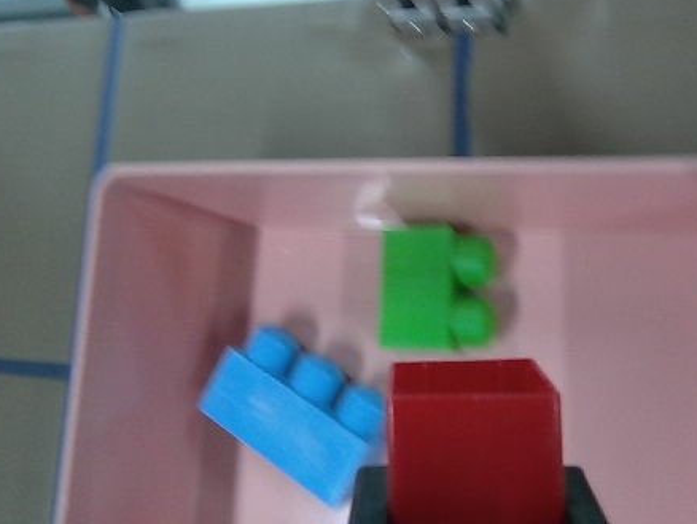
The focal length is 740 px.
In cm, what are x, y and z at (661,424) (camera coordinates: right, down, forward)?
(15.5, 8.1, 35.6)

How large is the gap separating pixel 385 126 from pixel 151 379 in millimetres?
193

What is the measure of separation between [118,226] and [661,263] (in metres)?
0.277

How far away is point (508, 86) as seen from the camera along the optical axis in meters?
0.410

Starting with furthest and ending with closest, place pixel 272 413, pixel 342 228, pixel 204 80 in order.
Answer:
1. pixel 204 80
2. pixel 342 228
3. pixel 272 413

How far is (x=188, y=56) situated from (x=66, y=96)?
9.8cm

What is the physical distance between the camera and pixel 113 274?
1.249ft

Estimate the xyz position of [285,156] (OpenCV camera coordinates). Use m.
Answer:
(-0.038, -0.065, 0.457)

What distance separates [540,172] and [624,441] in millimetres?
154

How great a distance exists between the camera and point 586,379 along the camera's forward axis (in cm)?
37.2

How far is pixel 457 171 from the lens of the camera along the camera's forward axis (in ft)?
1.020

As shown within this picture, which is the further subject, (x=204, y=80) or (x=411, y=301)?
(x=204, y=80)

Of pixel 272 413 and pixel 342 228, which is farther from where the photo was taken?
pixel 342 228

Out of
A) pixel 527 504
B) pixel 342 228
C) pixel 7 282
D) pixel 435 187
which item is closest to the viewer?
pixel 527 504

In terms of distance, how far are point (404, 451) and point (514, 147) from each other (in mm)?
299

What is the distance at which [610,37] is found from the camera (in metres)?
0.393

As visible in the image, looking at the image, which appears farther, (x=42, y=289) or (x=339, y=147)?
(x=42, y=289)

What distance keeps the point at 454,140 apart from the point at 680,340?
0.164 meters

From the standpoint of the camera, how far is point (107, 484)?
0.379m

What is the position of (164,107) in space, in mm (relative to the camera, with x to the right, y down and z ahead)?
(-120, -102, 496)

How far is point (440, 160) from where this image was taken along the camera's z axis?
0.419 meters

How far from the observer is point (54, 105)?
53.0cm

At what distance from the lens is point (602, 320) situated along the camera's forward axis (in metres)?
0.373
